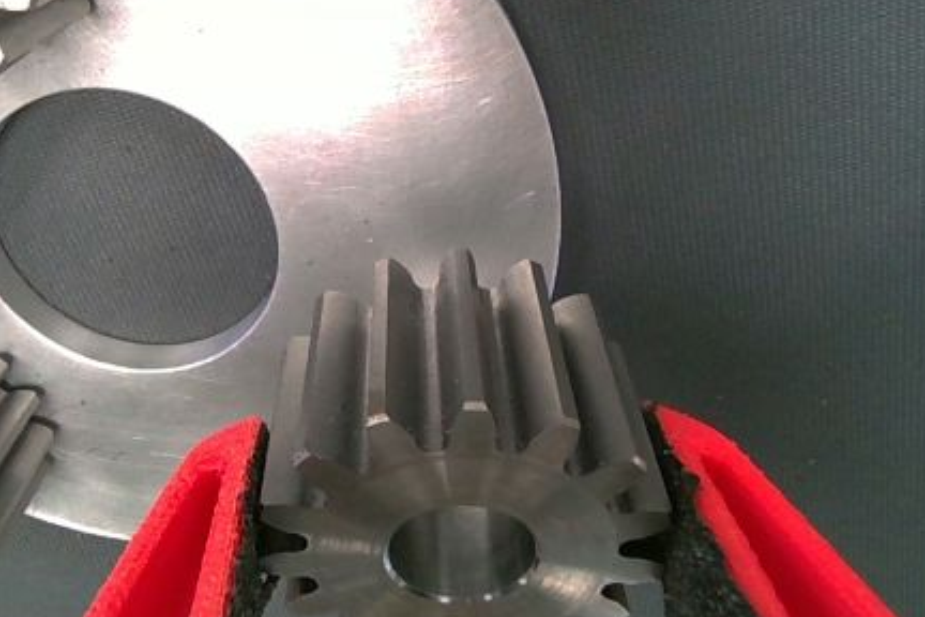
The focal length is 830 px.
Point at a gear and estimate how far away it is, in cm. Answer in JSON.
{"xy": [461, 487], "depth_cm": 7.9}
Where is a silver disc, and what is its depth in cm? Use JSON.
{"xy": [290, 1], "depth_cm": 11.0}
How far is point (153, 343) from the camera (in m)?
0.145
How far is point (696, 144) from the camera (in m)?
0.123
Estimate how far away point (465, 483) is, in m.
0.079
